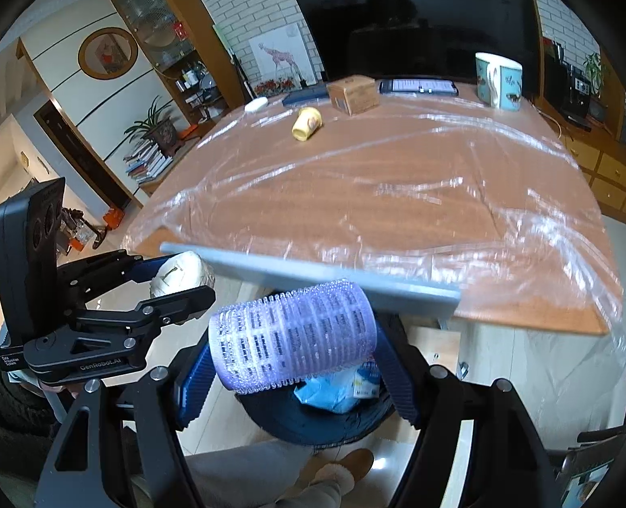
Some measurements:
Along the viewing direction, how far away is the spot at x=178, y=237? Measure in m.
Roughly 0.275 m from the viewpoint.
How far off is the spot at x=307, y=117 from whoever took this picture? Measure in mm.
Around 310 mm.
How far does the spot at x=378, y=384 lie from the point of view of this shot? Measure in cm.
The camera is 35.3 cm from the spot at x=378, y=384.
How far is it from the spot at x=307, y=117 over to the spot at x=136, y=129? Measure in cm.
~175.6 cm
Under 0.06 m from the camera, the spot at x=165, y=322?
no
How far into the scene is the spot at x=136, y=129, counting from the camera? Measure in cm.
Its depth is about 129.0 cm.
